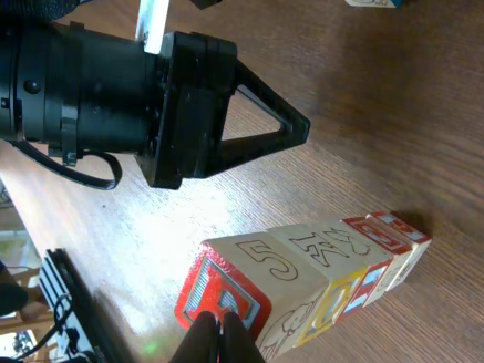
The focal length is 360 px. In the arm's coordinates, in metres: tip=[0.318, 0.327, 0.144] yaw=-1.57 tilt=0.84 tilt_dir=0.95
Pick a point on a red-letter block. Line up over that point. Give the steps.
Red-letter block: at (249, 280)
Spot straight below the gripper: (396, 262)
Gap right in the image ≈ 0.004 m
Gap up in the image ≈ 0.013 m (measured parallel to the ground, though from here the point appears below the landing spot)
Image right, in the arm's axes = (cos(yaw), sin(yaw)) = (cos(-1.57), sin(-1.57)) = (0.001, -1.000)
Image up, in the arm's axes = (-sin(yaw), cos(yaw)) = (1.000, 0.001)
Move = gap right * image right + gap up * image up = 0.004 * (0.001, -1.000) + 0.013 * (1.000, 0.001) = (0.013, -0.004) m
Goal = tip + move = (0.318, 0.327) + (0.013, -0.004) = (0.331, 0.323) m
Length of the move = sqrt(0.013^2 + (-0.004)^2) = 0.014 m
Already lined up (within 0.02 m)? 0.014 < 0.02, so yes
